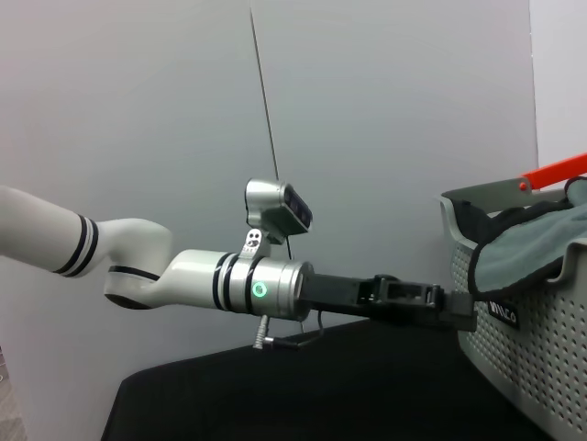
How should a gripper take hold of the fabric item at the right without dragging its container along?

Pinch a loose fold and lift straight up

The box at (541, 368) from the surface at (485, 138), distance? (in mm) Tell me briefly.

I get 430 mm.

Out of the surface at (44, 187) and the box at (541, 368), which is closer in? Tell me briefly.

The box at (541, 368) is closer.

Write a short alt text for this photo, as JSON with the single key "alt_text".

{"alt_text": "A white robot arm with a black gripper reaching toward a grey basket holding cloth, against a pale wall."}

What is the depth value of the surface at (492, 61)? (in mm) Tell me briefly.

About 797 mm.

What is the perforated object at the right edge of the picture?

A grey plastic basket

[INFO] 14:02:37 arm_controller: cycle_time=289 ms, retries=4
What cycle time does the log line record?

289 ms

